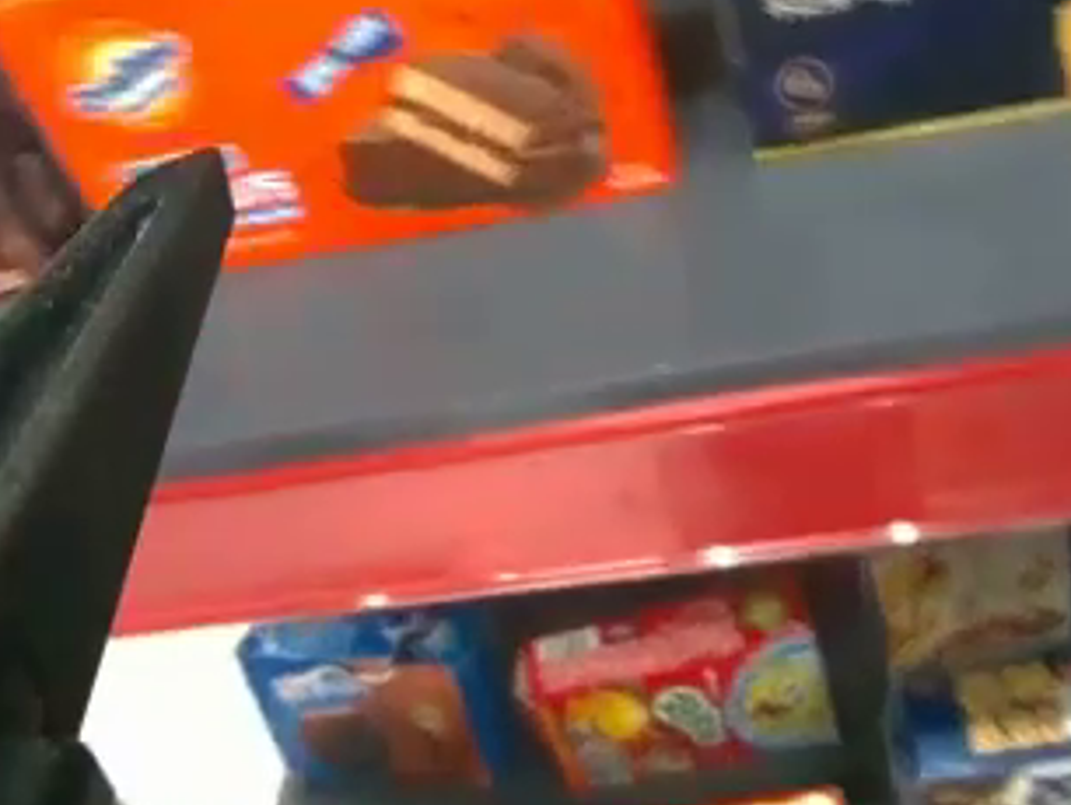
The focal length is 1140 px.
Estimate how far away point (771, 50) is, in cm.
31.5
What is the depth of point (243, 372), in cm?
31.8
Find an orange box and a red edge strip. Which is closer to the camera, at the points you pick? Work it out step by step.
Orange box: at (379, 36), depth ≈ 30.2 cm
Red edge strip: at (1030, 439), depth ≈ 26.1 cm
Depths: 26.1 < 30.2
Answer: red edge strip
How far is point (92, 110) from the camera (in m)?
0.322
